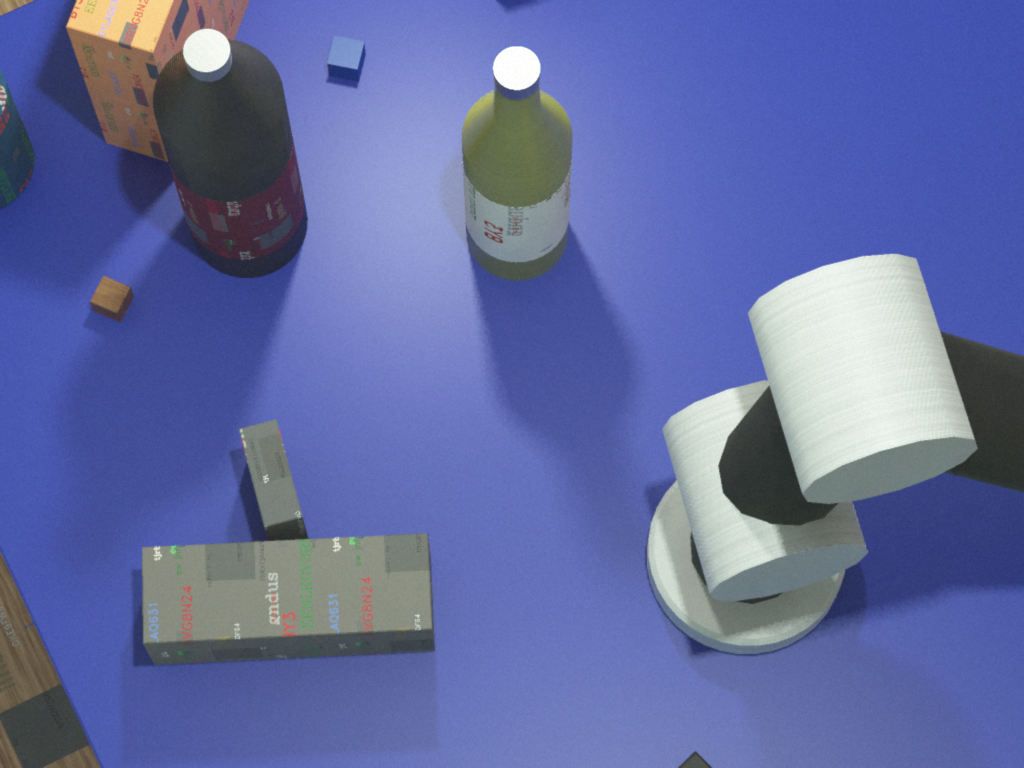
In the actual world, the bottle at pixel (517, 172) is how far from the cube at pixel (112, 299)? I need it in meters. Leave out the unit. 0.35
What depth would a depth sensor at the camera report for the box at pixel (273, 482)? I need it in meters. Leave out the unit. 2.07
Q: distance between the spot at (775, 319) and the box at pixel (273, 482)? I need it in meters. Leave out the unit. 0.47
